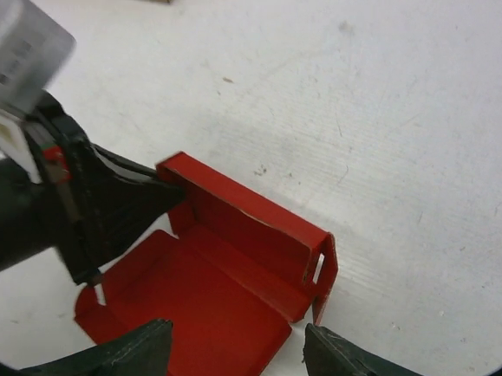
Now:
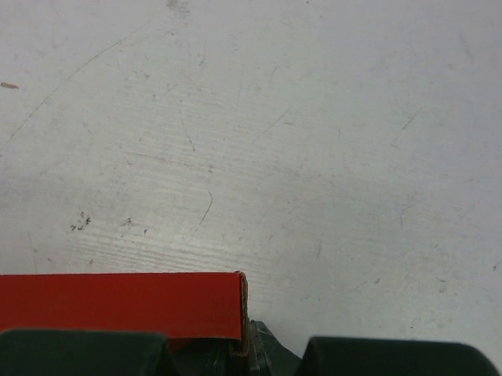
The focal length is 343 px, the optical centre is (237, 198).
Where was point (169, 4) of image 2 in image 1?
[340, 28]
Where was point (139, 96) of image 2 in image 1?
[309, 94]
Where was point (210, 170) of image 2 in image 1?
[350, 150]
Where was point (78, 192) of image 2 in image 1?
[261, 152]
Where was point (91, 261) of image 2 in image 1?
[263, 195]
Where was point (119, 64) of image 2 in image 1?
[298, 70]
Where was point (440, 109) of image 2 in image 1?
out of view
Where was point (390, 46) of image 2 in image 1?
out of view
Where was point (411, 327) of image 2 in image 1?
[482, 286]
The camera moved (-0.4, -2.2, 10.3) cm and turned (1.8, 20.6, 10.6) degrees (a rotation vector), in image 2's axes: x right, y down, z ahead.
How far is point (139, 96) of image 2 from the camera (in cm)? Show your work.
Same point in image 1: (309, 94)
Lens distortion: small
Without the rotation = (309, 94) rotated by (-1.8, -20.6, -10.6) degrees = (166, 106)
Shift in x = 166 − 139 = 27 px
Pixels from centre = 166 − 237 = -71 px
Depth = (focal length × move right − pixels from centre × move ahead) ÷ shift = (343 × (-0.4) − (-71) × 10.3) ÷ 27 = (-137.2 − (-731.3)) ÷ 27 = 594.1 ÷ 27 = 22.0 cm
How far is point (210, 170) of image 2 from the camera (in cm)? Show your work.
Same point in image 1: (350, 150)
Lens distortion: small
Without the rotation = (350, 150) rotated by (-1.8, -20.6, -10.6) degrees = (214, 155)
Shift in y = 155 − 170 = -15 px
Pixels from centre = 155 − 198 = -43 px
Depth = (focal length × move down − pixels from centre × move ahead) ÷ shift = (343 × (-2.2) − (-43) × 10.3) ÷ (-15) = (-754.6 − (-442.9)) ÷ (-15) = -311.7 ÷ (-15) = 20.8 cm
